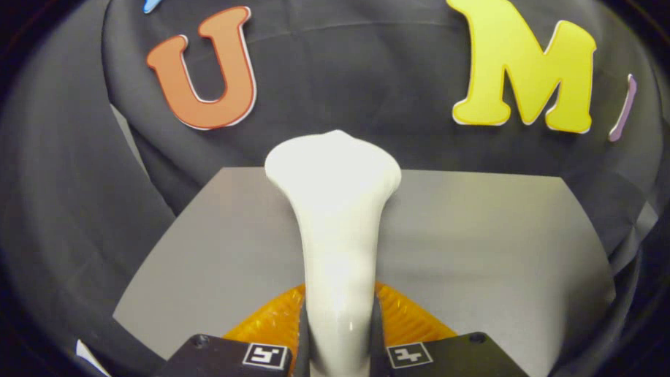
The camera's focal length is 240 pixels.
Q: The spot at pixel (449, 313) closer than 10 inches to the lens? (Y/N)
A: Y.
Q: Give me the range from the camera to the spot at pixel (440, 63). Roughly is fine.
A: 12 inches.
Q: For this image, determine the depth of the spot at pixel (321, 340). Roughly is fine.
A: 4 inches.
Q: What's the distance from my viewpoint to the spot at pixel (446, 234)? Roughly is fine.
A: 7 inches.
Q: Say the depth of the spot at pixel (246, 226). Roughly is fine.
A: 8 inches.
